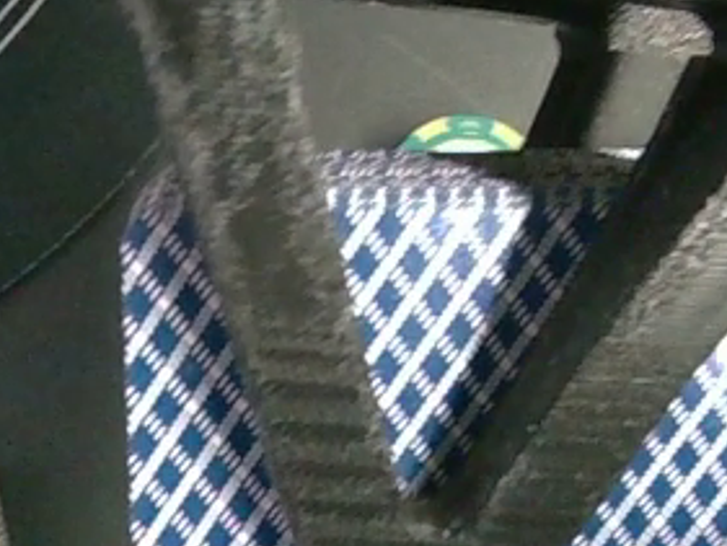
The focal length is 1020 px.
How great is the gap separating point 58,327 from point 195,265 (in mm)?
172

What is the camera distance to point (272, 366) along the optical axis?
76mm

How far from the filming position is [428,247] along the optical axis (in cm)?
8.9

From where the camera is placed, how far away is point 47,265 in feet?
0.810

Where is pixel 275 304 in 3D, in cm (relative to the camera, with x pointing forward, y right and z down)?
(7.3, -0.6, 0.2)

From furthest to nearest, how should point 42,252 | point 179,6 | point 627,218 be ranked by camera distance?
point 42,252, point 627,218, point 179,6

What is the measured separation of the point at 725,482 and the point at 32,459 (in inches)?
7.38

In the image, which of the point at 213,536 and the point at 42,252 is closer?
the point at 213,536

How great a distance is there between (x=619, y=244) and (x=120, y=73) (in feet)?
0.629

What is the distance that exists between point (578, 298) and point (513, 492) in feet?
0.056

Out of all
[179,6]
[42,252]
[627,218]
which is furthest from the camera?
[42,252]

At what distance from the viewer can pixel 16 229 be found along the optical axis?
24.5 cm

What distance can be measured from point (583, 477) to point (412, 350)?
1.8 centimetres

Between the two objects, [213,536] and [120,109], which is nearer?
[213,536]

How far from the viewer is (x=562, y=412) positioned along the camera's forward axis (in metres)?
0.082

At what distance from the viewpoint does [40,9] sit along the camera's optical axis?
24.9 centimetres

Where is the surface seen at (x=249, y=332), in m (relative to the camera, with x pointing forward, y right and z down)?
(0.074, -0.008, 0.004)

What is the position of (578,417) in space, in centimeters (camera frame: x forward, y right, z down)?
(8.2, 1.7, 1.2)

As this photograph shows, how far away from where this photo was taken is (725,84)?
7.8cm

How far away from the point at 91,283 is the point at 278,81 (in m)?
0.195

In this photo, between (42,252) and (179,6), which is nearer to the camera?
(179,6)

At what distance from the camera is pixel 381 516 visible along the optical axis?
8.3 centimetres

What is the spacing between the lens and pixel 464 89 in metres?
0.261
